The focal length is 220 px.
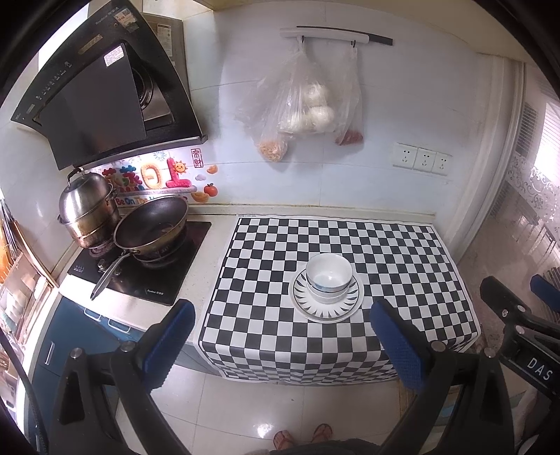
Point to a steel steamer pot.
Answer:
[87,209]

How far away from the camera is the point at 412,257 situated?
697 millimetres

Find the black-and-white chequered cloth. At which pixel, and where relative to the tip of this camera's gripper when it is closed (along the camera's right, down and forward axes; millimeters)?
(402, 259), offset (439, 44, 562)

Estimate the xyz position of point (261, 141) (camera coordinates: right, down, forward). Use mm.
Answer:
(-69, -321, 663)

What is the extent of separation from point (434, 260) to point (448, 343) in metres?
0.344

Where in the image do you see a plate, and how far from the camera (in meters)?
[326,309], 0.539 meters

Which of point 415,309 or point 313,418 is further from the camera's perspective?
point 313,418

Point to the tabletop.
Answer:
(217, 224)

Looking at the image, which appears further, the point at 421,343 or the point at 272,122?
the point at 272,122

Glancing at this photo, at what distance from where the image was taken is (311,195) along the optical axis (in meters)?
0.832

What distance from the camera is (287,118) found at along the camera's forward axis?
0.501 meters

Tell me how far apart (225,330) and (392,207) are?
788 mm

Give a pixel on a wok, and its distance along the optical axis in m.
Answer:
(151, 225), 0.758 m

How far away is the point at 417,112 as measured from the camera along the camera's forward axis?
53.4 cm

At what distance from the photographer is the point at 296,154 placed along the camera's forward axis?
0.718 metres

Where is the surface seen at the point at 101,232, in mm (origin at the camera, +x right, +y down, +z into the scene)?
(-778, -20, 681)

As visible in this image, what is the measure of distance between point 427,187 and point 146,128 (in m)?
1.100

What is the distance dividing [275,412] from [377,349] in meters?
0.863

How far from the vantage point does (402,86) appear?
48.5cm

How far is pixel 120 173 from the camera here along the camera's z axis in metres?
0.792

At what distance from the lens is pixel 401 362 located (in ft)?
0.243

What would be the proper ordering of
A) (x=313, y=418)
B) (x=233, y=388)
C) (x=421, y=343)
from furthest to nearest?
(x=233, y=388) → (x=313, y=418) → (x=421, y=343)
